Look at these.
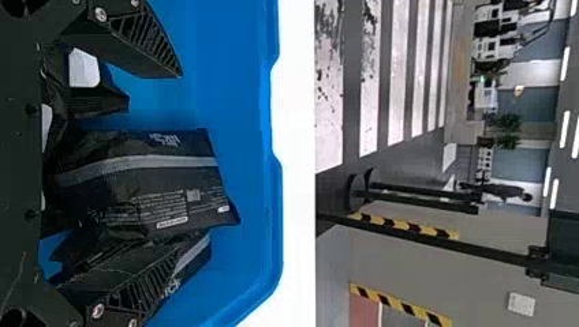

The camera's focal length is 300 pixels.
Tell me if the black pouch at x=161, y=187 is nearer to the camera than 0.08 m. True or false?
False
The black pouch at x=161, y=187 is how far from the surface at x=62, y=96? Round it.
0.07 m
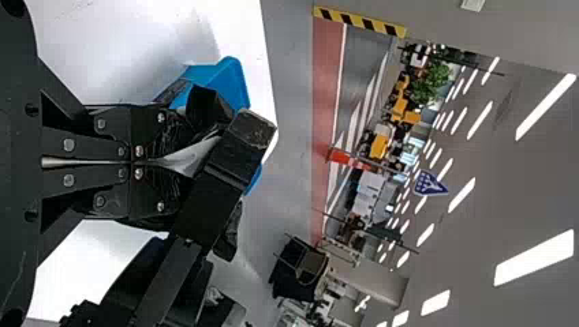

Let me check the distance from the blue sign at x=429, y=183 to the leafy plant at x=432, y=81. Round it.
5.98 m
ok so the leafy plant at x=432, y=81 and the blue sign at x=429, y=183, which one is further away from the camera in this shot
The leafy plant
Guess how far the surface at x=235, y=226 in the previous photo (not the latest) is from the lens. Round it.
0.26 m
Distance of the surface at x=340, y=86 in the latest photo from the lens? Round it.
4.25 m
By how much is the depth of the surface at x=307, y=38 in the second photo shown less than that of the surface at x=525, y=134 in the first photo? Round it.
7.27 m
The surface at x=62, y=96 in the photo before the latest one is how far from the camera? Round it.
0.15 m
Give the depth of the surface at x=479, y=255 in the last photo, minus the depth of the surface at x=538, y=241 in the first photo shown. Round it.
2.01 m
